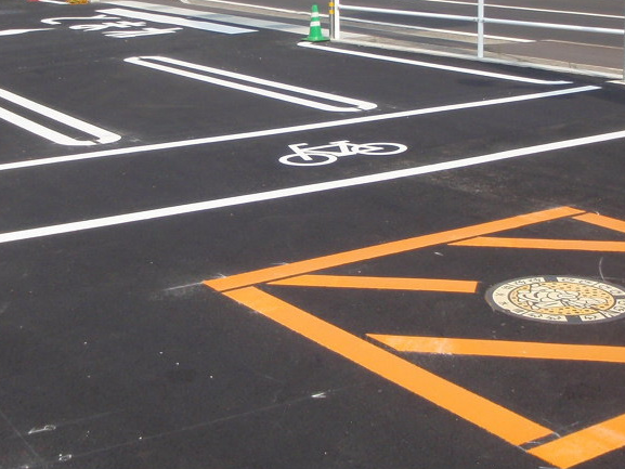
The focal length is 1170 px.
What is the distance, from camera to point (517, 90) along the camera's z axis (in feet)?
39.9

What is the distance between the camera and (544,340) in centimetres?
540

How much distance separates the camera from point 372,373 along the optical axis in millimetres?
5077

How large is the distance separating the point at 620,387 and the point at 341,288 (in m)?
1.75

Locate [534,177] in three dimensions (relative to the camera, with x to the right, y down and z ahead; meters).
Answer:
(1.60, -0.42, 8.46)

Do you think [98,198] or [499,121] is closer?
[98,198]

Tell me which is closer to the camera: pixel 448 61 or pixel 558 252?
pixel 558 252

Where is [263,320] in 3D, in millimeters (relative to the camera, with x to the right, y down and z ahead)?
(-240, 417, 5755)

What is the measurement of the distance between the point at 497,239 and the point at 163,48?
35.0 ft

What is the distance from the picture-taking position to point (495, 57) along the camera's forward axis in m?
14.4

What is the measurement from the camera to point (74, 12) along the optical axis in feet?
76.3

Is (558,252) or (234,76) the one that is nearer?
(558,252)

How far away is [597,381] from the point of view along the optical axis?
4950mm

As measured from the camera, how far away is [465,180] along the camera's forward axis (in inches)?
332

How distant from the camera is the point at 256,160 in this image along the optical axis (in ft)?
30.4

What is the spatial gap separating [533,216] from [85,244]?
9.26 feet

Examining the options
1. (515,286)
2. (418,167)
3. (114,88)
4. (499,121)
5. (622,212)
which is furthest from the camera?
(114,88)

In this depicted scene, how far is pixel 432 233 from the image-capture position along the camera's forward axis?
7.16 m

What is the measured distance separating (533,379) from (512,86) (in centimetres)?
788

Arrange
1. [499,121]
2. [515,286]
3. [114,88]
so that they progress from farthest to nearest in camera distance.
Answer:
[114,88]
[499,121]
[515,286]

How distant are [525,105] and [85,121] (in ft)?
14.0

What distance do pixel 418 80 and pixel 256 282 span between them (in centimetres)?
713

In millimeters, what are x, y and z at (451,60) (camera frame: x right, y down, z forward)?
(1741, -2194, 14614)
